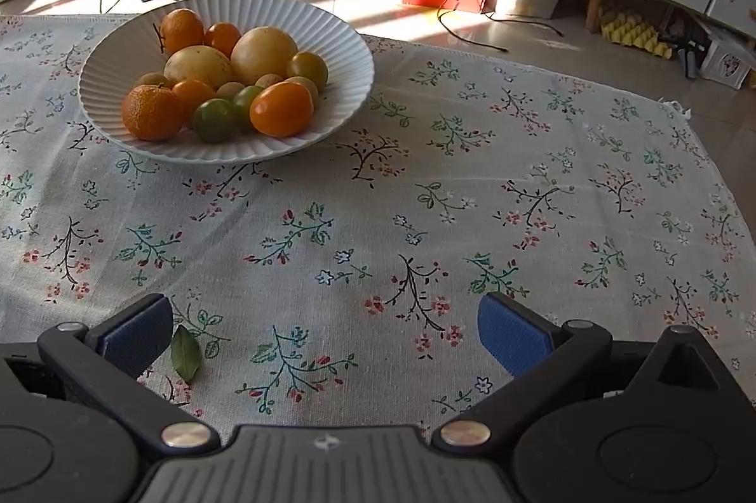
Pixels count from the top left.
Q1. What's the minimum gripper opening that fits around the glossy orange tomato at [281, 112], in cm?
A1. Looks like 3.7cm.

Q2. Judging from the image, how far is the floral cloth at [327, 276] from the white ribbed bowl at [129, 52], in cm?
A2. Looks like 23.2cm.

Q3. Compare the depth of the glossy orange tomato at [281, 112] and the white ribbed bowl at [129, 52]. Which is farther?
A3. The white ribbed bowl, it's more distant.

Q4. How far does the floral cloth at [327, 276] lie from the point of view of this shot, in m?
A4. 0.247m, roughly.

